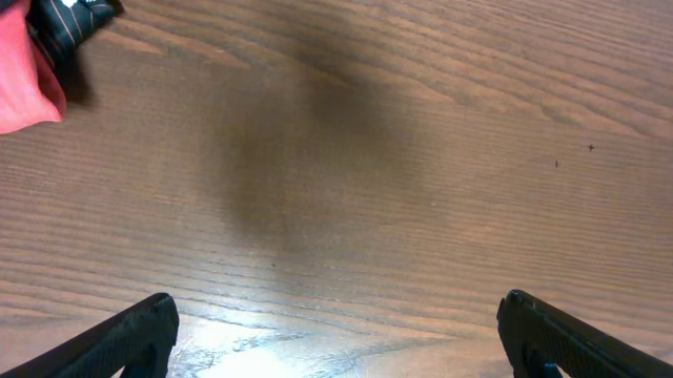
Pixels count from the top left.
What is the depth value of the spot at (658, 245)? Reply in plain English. 29.0 cm.
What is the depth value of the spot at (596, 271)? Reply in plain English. 27.6 cm.
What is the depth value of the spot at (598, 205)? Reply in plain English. 28.4 cm.
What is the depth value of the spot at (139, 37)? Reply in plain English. 23.5 cm.
